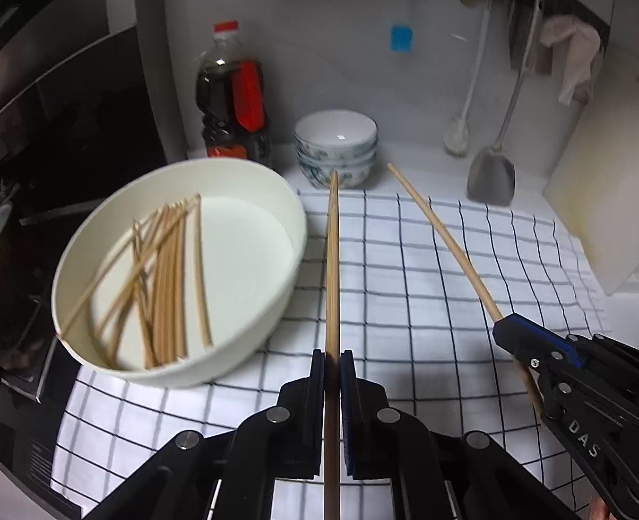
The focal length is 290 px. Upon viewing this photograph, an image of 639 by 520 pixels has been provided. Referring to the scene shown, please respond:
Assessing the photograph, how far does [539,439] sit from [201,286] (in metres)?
0.389

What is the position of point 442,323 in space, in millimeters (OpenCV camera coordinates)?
(131, 66, 285)

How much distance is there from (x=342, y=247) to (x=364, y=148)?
0.136m

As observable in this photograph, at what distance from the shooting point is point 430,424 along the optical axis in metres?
0.214

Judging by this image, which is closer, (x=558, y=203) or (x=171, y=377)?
(x=171, y=377)

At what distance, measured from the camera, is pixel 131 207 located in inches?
13.15

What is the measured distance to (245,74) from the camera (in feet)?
0.970

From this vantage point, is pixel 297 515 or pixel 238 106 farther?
pixel 238 106

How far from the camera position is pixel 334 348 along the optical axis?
5.00 inches

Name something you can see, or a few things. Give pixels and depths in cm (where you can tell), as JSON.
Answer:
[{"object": "metal spatula", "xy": [493, 178], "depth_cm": 38.6}, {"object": "hanging brush", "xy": [457, 135], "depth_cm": 42.1}, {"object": "dark sauce bottle", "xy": [232, 107], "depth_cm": 33.2}, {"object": "cream bowl", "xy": [255, 343]}, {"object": "checked cloth", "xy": [427, 357], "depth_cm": 25.9}, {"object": "wooden chopstick", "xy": [332, 272], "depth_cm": 15.5}]

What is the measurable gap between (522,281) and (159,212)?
0.510m

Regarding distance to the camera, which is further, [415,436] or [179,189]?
[179,189]

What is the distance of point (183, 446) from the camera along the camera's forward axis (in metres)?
0.058

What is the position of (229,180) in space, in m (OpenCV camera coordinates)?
(-0.119, -0.106, 0.362)

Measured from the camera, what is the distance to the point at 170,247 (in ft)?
1.024

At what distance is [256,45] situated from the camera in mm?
341

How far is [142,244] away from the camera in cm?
32.1

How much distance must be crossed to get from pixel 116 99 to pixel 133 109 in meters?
0.035
